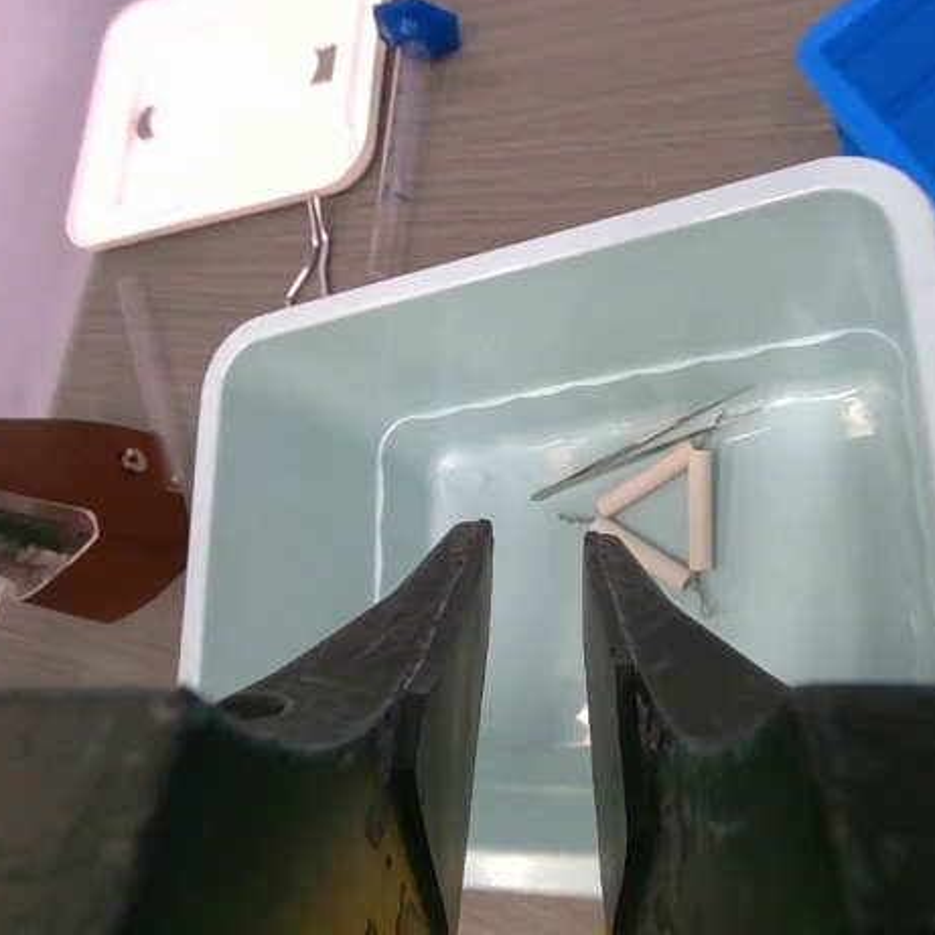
Would moving the gripper left take it toward the pale teal tub at (408, 398)? (yes/no) Answer: yes
Say the tweezers at (654, 443) slides left. Does it end up farther from the gripper? (yes/no) Answer: no
